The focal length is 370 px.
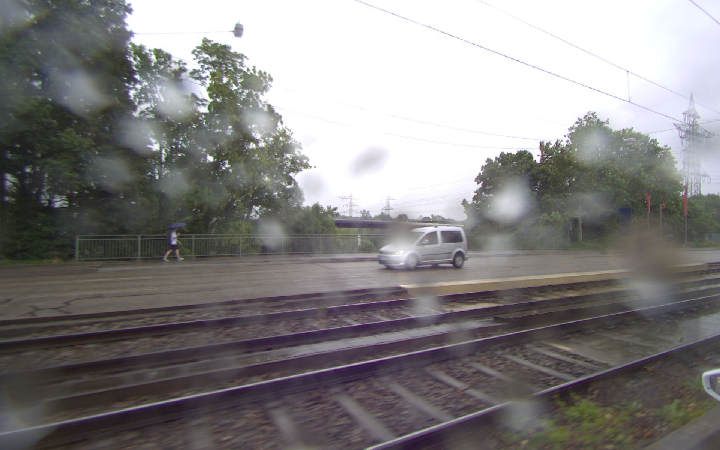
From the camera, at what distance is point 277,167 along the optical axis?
88.4 ft

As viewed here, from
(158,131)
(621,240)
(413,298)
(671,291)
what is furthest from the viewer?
(621,240)

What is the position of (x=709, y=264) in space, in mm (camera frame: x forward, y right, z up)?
(19267, 18091, -1824)

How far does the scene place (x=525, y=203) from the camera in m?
39.1

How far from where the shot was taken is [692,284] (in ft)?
35.6

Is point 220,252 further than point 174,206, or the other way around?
point 220,252

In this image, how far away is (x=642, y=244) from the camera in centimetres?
4536

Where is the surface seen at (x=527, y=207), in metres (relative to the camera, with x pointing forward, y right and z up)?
(39.71, 17.73, 2.11)

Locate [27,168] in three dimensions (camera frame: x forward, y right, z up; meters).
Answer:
(16.67, -15.11, 2.57)

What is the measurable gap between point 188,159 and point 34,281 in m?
15.9

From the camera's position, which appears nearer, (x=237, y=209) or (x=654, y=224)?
(x=237, y=209)

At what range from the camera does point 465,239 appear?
16985 millimetres

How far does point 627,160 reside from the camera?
41405 millimetres

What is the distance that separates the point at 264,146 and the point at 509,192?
28479 mm

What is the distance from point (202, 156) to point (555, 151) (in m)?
34.7

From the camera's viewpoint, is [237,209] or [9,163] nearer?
[9,163]

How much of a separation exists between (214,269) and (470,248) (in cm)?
1120

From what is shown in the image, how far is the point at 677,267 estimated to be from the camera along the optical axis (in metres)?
17.3

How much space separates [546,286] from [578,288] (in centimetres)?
94

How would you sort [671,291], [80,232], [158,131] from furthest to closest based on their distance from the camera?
[158,131] > [80,232] > [671,291]

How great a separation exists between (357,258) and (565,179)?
101 feet

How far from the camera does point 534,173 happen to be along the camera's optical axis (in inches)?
1584

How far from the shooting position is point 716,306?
8.93m
